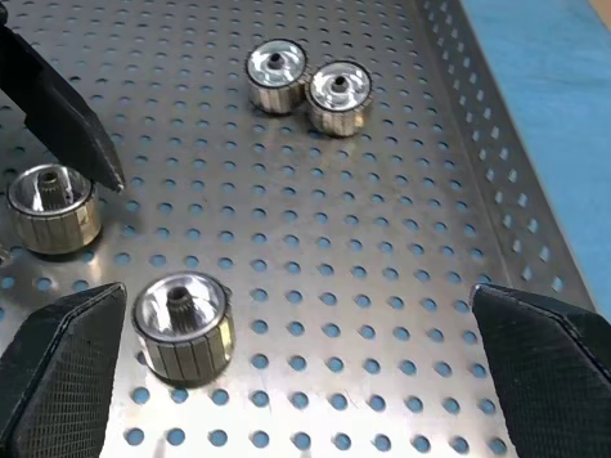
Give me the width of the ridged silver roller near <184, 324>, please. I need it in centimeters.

3.4

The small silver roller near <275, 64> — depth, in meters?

0.267

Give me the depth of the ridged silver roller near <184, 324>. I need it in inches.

7.0

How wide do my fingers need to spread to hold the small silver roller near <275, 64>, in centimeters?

3.1

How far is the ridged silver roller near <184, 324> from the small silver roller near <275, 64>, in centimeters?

15.9

